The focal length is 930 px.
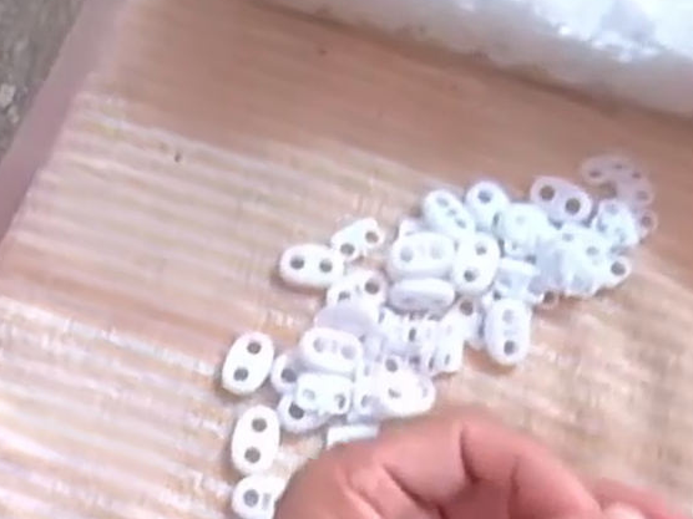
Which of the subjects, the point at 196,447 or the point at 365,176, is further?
the point at 365,176

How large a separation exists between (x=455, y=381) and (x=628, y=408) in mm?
59

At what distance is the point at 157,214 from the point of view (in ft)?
1.131

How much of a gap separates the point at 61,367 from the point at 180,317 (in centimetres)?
4.4

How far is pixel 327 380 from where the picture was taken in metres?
0.309

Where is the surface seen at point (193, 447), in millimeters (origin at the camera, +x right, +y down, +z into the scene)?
(-51, 63, 312)

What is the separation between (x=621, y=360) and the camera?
32.5 centimetres

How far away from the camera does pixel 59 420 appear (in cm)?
31.4

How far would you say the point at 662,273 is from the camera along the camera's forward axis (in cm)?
33.8

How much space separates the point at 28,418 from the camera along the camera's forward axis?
0.313m

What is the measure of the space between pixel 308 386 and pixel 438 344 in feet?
0.153

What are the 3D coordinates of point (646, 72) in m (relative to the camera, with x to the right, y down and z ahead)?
(0.099, -0.062, 0.314)

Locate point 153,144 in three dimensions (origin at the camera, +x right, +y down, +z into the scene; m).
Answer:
(-0.073, -0.043, 0.350)

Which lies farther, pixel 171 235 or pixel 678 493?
pixel 171 235

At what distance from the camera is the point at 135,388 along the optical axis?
31.9 centimetres

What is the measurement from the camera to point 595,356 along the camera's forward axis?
1.071 ft

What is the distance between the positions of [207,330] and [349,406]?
0.058 meters

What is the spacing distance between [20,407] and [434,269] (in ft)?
0.489

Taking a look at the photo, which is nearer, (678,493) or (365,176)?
(678,493)

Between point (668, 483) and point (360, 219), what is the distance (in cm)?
13.7

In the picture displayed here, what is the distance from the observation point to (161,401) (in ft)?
1.041
